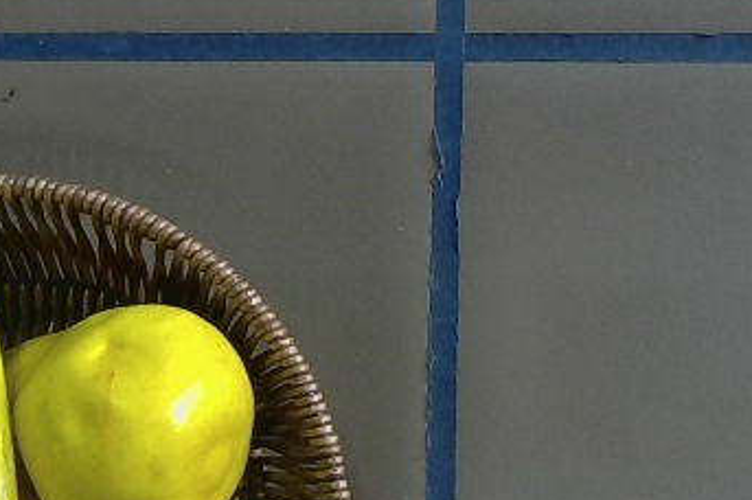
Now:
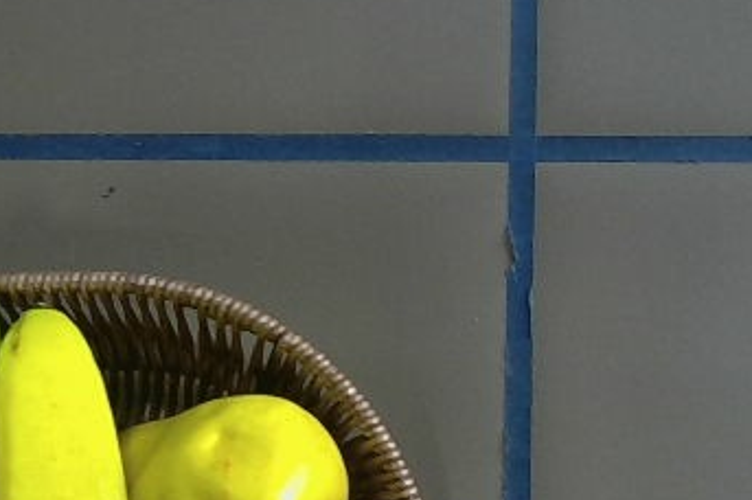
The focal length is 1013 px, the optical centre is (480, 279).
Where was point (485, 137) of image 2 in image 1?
[410, 34]
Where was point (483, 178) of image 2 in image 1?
[407, 79]
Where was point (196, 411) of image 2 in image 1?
[88, 321]
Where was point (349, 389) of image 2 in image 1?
[253, 298]
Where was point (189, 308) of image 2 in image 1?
[84, 213]
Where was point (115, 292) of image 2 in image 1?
[4, 197]
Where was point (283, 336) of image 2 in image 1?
[182, 243]
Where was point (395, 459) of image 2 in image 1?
[302, 373]
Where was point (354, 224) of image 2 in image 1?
[269, 129]
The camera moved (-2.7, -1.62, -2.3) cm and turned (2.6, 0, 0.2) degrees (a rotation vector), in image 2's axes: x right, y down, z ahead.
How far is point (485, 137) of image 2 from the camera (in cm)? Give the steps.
Match in image 1: (410, 34)
Lens distortion: small
Without the rotation = (410, 34) rotated by (-2.6, 0, -0.2) degrees = (410, 82)
Disparity in x = 410 - 485 = -75 px
Pixels from centre = 410 - 480 = -70 px
Depth = (focal length * move right - pixels from centre * move ahead) / disparity = (1013 * (-2.7) - (-70) * (-2.3)) / (-75) = (-2735.1 - 161) / (-75) = -2896.1 / (-75) = 38.6 cm
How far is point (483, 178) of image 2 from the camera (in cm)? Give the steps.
Match in image 1: (407, 79)
Lens distortion: small
Without the rotation = (407, 79) rotated by (-2.6, 0, -0.2) degrees = (407, 127)
Disparity in x = 407 - 483 = -76 px
Pixels from centre = 407 - 480 = -73 px
Depth = (focal length * move right - pixels from centre * move ahead) / disparity = (1013 * (-2.7) - (-73) * (-2.3)) / (-76) = (-2735.1 - 167.9) / (-76) = -2903 / (-76) = 38.2 cm
